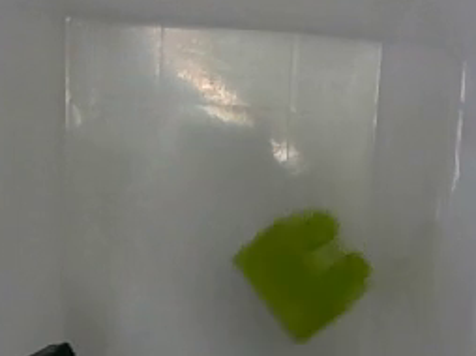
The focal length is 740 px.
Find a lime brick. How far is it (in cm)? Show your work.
Pixel: (304, 270)
Edges: (272, 224), (340, 315)
Span in the image = sqrt((340 - 272)^2 + (315 - 224)^2) = 114 px
Physical span: about 3.8 cm
Depth = focal length * physical span / span in the image = 740 * 3.8 / 114 = 24.7 cm
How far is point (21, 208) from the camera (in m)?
0.192
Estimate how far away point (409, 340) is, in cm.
25.1
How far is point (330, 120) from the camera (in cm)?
23.5
